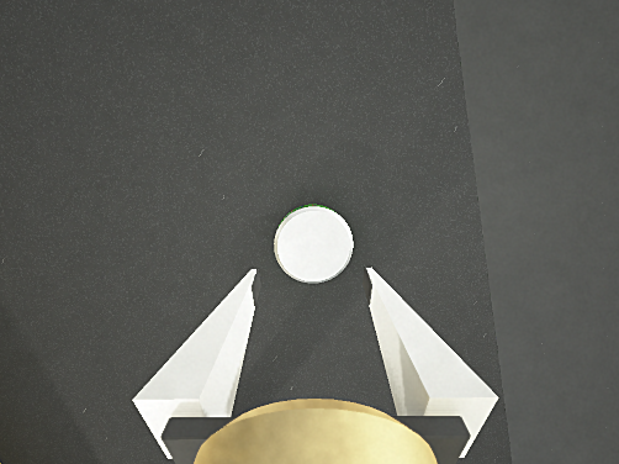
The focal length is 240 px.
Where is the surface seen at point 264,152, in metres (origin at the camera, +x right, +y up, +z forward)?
(-0.050, 0.088, 0.265)

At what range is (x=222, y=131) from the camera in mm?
258

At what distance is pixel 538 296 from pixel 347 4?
5.032 ft

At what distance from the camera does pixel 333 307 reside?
30.7 centimetres

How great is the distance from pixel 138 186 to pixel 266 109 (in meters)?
0.167

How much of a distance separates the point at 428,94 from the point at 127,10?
0.314 metres

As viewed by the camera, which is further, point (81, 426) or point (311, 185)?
point (81, 426)

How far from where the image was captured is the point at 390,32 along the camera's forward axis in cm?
24.7

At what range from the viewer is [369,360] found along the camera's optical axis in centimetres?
32.5

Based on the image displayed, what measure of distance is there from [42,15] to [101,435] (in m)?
0.503

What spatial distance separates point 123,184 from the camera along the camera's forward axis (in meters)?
0.265

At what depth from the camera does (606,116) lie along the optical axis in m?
1.025

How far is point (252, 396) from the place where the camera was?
32.8cm

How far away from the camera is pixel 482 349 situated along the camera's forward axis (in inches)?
12.97

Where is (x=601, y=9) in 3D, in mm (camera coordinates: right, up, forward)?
(1124, 859, 942)

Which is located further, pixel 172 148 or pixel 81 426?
pixel 81 426

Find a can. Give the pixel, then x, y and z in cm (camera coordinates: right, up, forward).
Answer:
[313,243], at (0.4, -1.2, 25.2)

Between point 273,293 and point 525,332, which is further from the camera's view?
point 525,332
